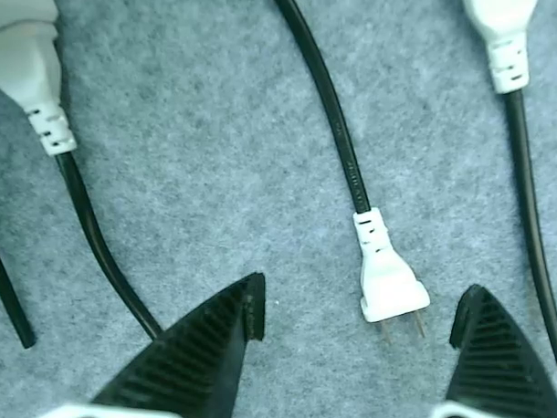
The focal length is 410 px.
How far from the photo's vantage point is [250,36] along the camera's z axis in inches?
5.38

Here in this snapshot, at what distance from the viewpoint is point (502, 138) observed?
0.139 metres

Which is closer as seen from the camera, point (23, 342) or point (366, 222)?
point (366, 222)

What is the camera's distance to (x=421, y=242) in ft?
0.500

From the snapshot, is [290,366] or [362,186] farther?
[290,366]

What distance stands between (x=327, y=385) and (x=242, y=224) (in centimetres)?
8.0

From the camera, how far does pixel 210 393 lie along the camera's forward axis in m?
0.084

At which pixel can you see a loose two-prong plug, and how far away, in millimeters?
(389, 289), 147 millimeters

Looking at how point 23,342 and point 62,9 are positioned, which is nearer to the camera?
point 62,9

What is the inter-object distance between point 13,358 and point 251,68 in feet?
0.532

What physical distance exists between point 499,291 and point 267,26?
128mm

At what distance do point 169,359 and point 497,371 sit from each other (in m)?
0.070

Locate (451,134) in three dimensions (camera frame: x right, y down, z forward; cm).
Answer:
(5.9, -2.6, 14.0)

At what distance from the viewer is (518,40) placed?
4.95 inches

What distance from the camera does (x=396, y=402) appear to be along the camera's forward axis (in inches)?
6.86

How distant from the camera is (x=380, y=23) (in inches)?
5.20

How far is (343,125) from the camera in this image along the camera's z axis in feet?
0.460

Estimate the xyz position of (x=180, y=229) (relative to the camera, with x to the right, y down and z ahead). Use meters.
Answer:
(-0.038, 0.008, 0.159)
